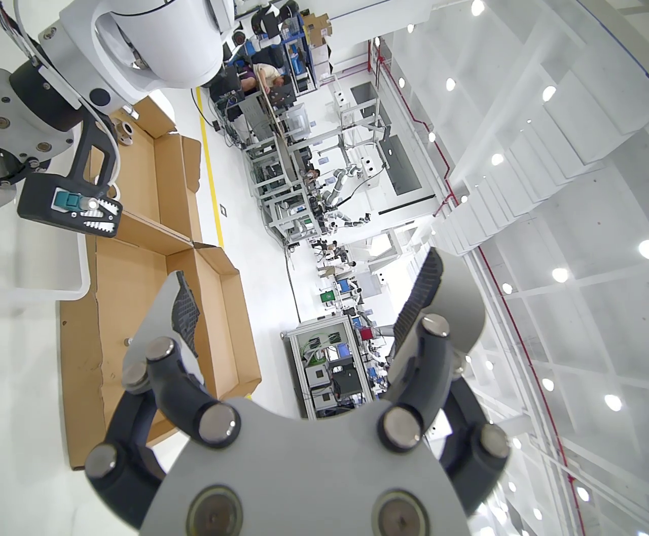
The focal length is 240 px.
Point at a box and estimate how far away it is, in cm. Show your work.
Pixel: (316, 27)
Edge pixels: (304, 32), (331, 27)
Size in pixels = √((331 − 304)² + (32 − 27)²) = 27 px
True size ≈ 40.1 cm
Depth = focal length × true size ÷ size in pixels = 240 × 40.1 ÷ 27 = 356.4 cm
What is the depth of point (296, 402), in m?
2.868
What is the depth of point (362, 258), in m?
6.065
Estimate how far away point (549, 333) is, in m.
3.871
